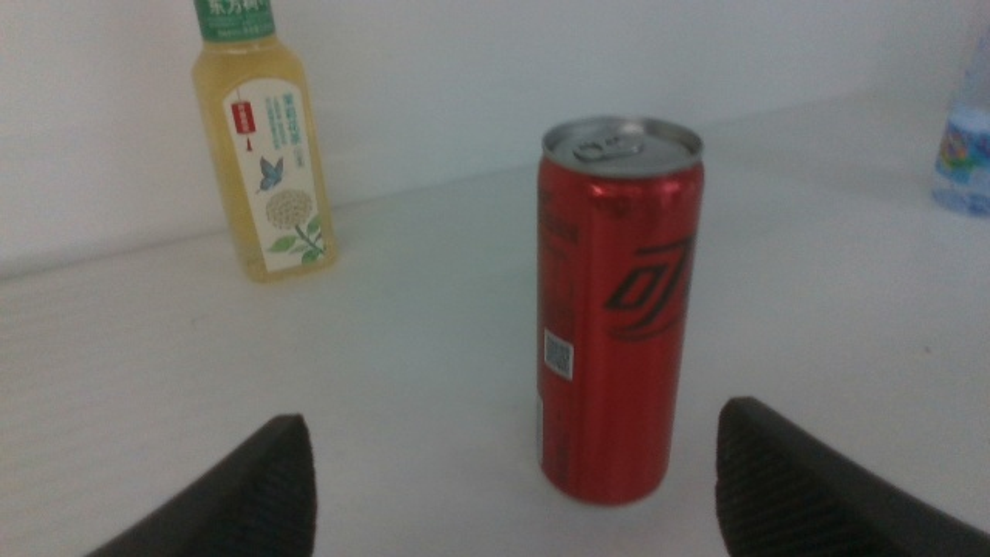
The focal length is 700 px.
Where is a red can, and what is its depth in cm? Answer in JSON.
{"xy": [621, 310], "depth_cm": 23.5}
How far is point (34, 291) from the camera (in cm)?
48.7
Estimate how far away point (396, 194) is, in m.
0.62
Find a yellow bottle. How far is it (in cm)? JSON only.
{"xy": [265, 147], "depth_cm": 41.0}
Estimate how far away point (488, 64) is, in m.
0.56
